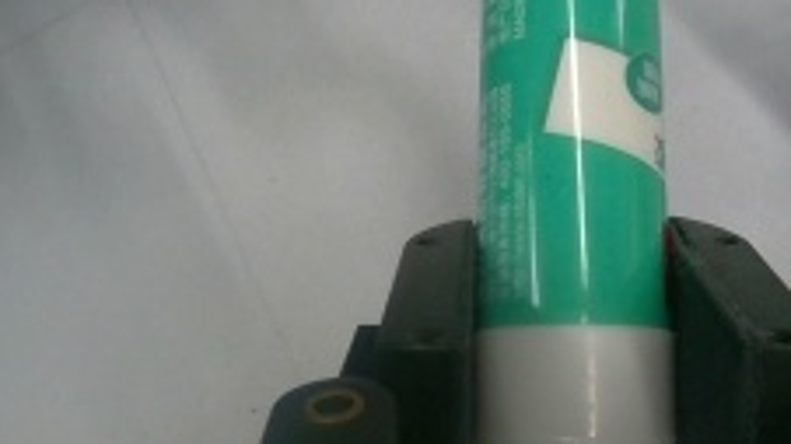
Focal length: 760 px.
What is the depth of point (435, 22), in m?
0.217
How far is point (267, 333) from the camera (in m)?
0.191
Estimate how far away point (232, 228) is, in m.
0.204
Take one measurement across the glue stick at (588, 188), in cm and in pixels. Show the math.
True size ≈ 2.0 cm
Edges: (481, 188), (663, 188)
Apparent size = 663 - 481 = 182 px
